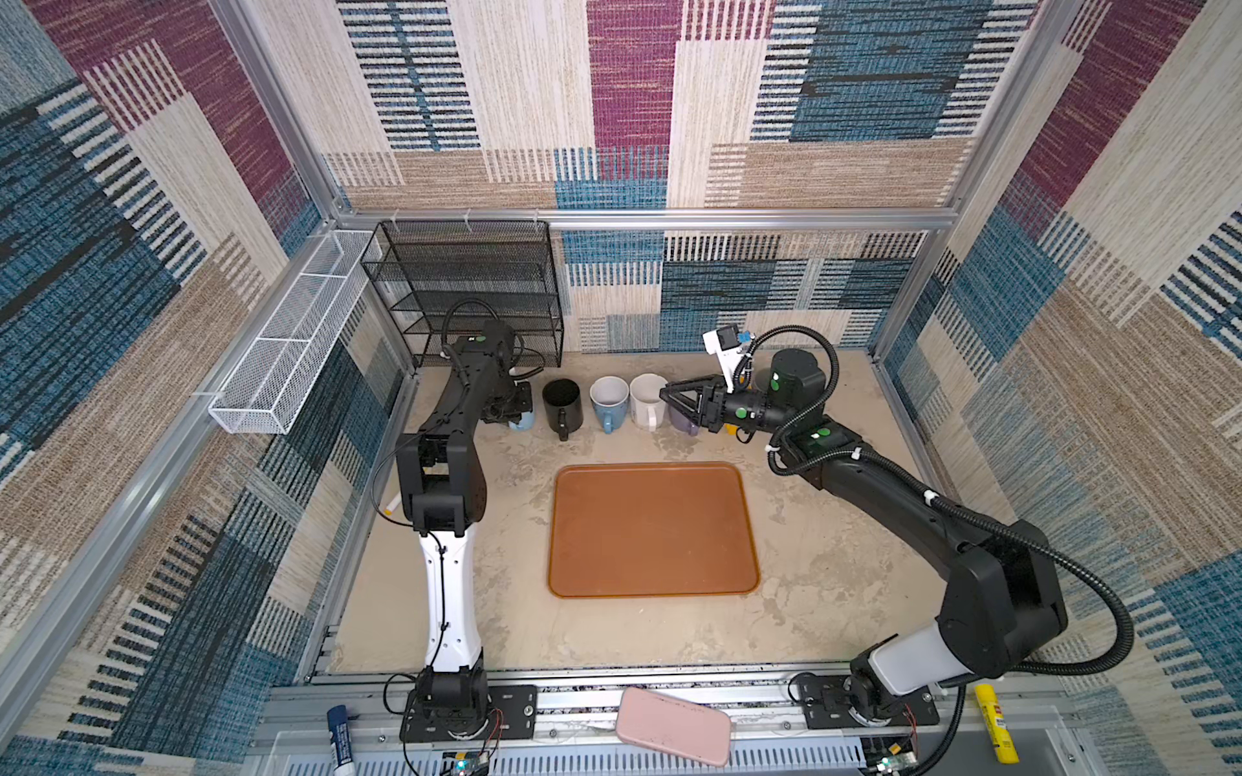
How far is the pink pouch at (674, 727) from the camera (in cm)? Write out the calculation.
Actual span ≈ 16.8 cm
Opposite edges: (618, 712), (731, 742)
Span in pixels = sqrt((731 - 618)^2 + (742 - 712)^2) = 117 px
Focal length ≈ 490 px
Depth = focal length * actual span / span in pixels = 490 * 16.8 / 117 = 70.4 cm
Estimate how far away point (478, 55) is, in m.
0.76
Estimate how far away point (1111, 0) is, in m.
0.67
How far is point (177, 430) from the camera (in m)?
0.61
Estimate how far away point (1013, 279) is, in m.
0.83
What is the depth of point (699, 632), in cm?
82.6
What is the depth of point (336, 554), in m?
0.96
